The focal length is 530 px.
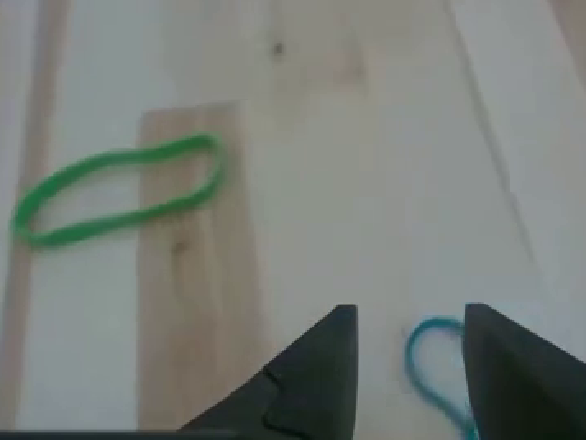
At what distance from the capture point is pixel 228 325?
0.176 meters

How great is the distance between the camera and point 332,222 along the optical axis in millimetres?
188

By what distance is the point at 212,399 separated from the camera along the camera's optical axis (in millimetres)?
166

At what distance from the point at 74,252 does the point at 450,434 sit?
138mm

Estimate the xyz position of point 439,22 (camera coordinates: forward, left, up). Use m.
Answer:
(0.225, -0.063, 0.085)

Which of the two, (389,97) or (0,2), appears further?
(0,2)

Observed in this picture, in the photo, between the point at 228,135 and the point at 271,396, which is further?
the point at 228,135

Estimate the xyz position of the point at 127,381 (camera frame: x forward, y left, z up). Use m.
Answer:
(0.172, 0.051, -0.050)

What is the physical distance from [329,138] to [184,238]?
6.4cm

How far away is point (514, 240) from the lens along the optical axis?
7.04 inches

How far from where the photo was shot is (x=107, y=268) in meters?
0.189

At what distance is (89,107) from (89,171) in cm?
3.0

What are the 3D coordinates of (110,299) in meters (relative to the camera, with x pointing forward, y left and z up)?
(0.184, 0.059, -0.026)

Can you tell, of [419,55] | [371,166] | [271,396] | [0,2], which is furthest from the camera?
[0,2]

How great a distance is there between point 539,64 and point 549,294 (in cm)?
10.0

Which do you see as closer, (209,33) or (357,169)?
(357,169)

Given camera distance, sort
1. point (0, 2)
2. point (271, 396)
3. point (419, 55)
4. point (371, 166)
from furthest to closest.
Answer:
point (0, 2), point (419, 55), point (371, 166), point (271, 396)

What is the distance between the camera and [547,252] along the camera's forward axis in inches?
6.92

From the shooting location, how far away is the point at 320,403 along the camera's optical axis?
0.216 feet

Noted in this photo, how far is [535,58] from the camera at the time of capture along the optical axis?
0.697 ft

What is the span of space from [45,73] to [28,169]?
4.5 cm

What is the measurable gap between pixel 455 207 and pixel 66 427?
0.143 m

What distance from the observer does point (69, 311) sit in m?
0.184
